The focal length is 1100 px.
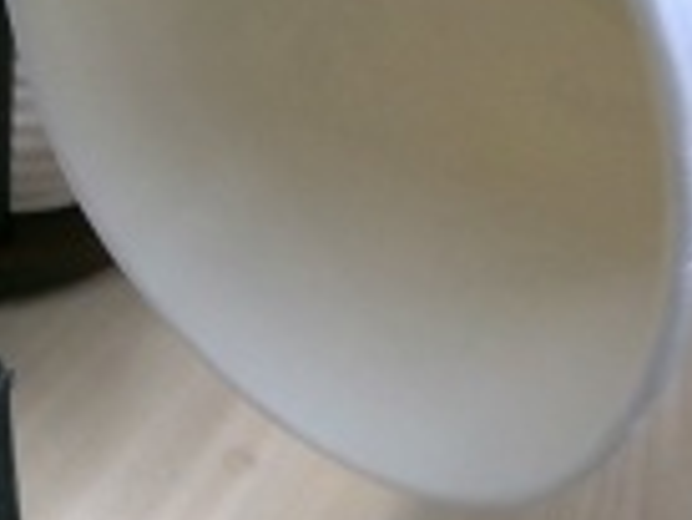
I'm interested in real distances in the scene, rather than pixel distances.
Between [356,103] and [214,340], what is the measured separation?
33 mm

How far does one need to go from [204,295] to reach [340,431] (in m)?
0.02

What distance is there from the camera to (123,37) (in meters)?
0.11

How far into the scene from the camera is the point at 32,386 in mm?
203

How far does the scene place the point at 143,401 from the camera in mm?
206

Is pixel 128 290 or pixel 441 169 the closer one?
pixel 441 169

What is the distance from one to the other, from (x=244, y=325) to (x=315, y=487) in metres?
0.09

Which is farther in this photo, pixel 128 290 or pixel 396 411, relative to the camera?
pixel 128 290

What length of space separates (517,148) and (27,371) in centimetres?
11.3

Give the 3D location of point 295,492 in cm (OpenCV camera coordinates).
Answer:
(-0.9, 4.3, 19.9)

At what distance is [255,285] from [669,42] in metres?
0.07

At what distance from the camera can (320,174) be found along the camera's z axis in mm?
128

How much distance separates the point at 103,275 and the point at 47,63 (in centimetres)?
12.7

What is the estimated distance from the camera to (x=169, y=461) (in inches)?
7.78

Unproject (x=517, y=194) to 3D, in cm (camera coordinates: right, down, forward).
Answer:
(2.0, -0.8, 13.2)

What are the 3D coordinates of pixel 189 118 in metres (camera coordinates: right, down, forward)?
(-0.017, -0.015, 0.120)

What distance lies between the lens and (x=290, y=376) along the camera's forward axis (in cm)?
12.1

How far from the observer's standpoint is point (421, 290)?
12.5cm

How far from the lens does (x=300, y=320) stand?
4.85 inches

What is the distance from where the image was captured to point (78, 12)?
0.11 meters
